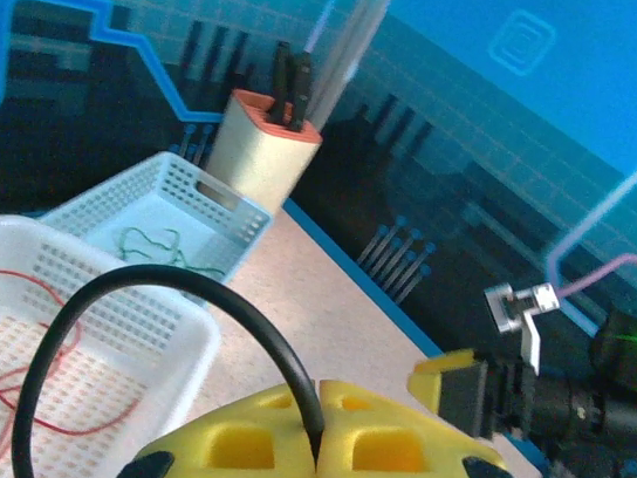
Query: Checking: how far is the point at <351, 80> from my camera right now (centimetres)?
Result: 86.2cm.
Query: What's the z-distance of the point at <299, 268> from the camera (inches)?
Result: 31.9in.
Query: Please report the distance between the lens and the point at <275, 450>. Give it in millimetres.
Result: 66mm.
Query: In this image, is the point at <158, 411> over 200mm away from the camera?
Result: Yes.
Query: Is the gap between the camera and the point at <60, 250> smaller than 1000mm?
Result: Yes.
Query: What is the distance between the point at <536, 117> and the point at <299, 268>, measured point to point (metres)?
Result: 0.449m.
